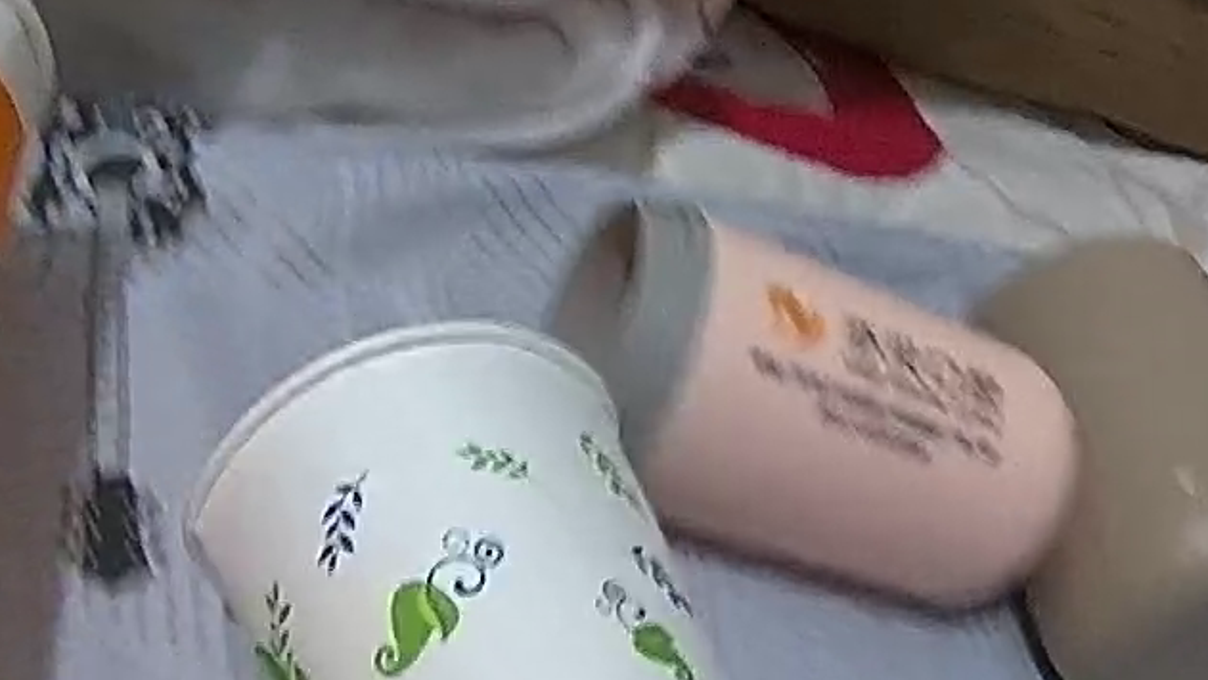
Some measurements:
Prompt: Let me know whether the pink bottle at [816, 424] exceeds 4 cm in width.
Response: Yep

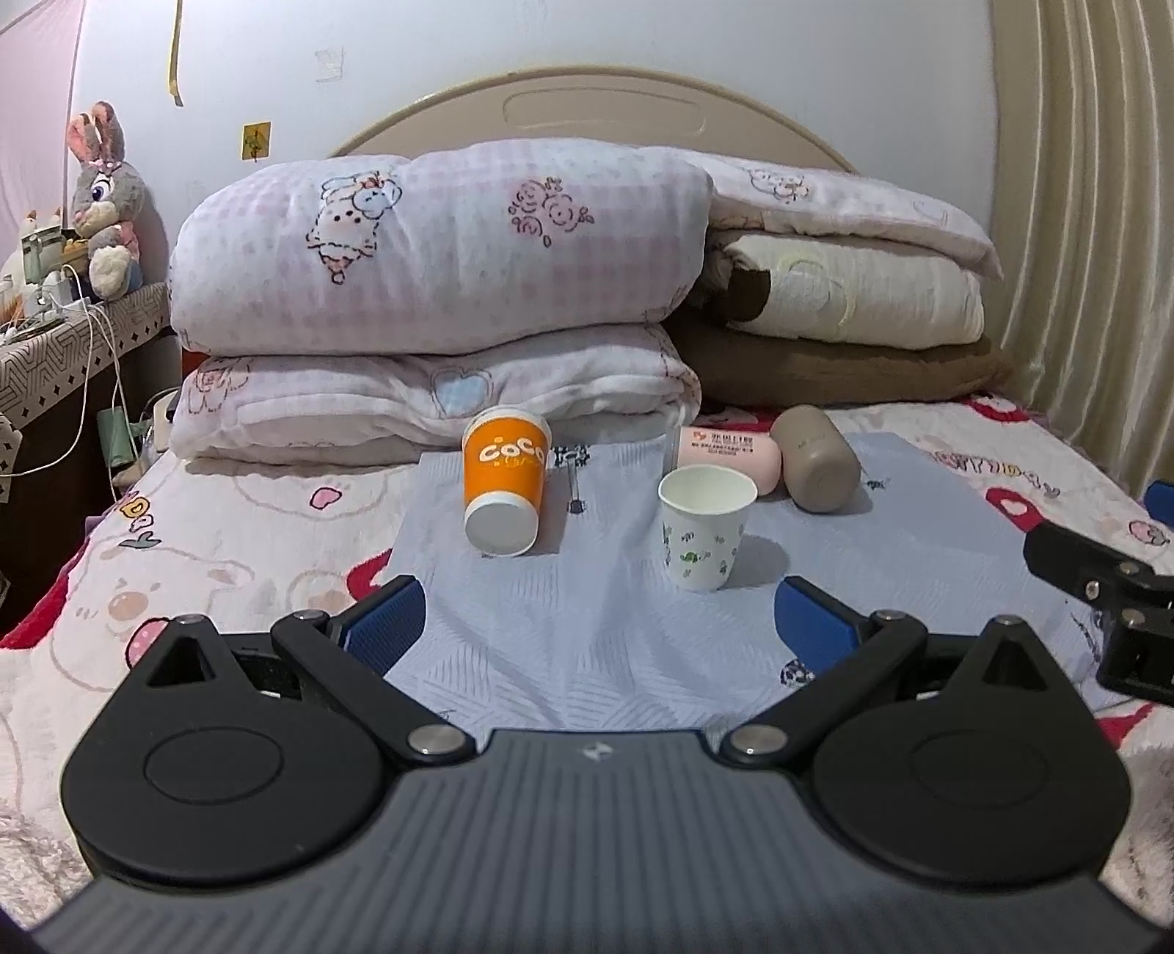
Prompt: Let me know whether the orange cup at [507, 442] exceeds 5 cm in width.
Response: Yep

